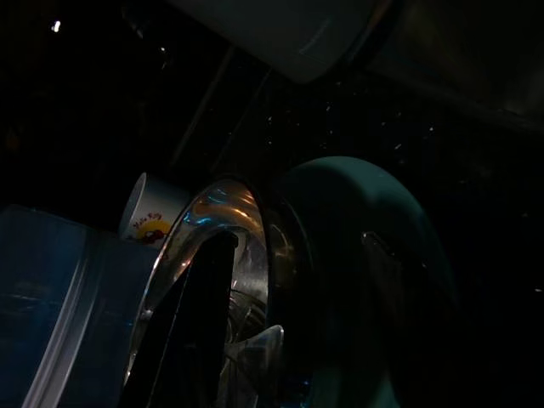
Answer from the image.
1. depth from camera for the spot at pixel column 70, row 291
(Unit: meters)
0.335 m
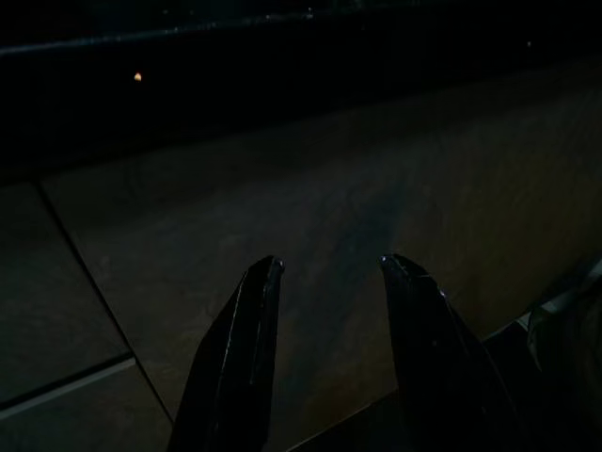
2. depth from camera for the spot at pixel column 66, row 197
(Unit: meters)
0.228 m
